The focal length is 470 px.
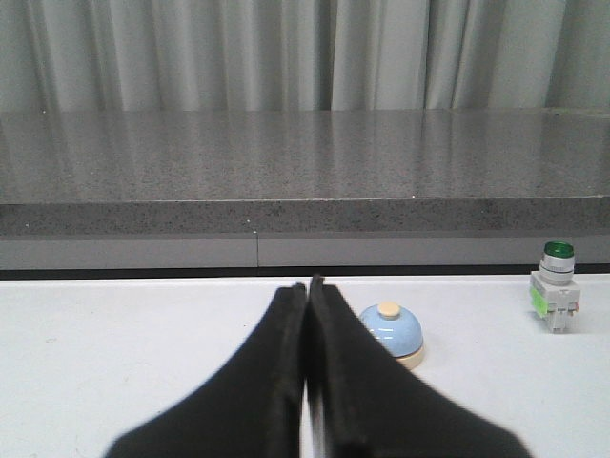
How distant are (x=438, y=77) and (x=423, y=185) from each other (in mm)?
583

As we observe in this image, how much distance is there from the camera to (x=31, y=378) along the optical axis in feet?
1.256

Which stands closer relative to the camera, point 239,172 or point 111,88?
point 239,172

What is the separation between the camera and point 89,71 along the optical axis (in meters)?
1.075

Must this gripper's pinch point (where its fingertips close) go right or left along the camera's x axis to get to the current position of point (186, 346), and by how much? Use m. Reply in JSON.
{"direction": "left", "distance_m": 0.106}

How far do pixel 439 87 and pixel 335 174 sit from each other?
56.8 centimetres

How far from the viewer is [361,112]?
1.032 metres

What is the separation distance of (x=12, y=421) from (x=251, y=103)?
2.679ft

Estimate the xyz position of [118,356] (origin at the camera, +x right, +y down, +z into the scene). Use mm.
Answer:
(-161, 126, 409)

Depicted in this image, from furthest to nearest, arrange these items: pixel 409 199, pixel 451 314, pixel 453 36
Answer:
pixel 453 36 → pixel 409 199 → pixel 451 314

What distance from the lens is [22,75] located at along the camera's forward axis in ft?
3.463

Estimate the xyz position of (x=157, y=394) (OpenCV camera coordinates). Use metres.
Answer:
(-0.115, 0.143, 0.367)

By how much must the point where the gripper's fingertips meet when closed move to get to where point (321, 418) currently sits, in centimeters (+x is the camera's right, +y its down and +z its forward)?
(0.3, 0.3, -3.4)

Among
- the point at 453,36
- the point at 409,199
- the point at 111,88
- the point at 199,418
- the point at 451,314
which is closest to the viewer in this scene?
the point at 199,418

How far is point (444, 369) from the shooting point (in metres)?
0.394

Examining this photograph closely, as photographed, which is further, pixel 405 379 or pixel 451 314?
pixel 451 314

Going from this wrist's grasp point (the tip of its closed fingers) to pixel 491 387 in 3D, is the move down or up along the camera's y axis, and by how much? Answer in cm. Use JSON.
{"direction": "down", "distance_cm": 10.7}

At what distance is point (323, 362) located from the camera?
0.274ft

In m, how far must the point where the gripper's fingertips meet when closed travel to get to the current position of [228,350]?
0.321

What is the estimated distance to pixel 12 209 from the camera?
500 mm

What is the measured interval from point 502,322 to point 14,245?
516mm

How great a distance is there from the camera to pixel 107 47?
104.6cm

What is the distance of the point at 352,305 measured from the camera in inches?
19.00

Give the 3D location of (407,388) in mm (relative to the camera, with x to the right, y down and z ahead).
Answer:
(15, 26, 68)

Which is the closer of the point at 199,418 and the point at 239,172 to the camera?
the point at 199,418

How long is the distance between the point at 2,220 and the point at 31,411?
0.240 metres

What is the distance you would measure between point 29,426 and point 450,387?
0.314 m
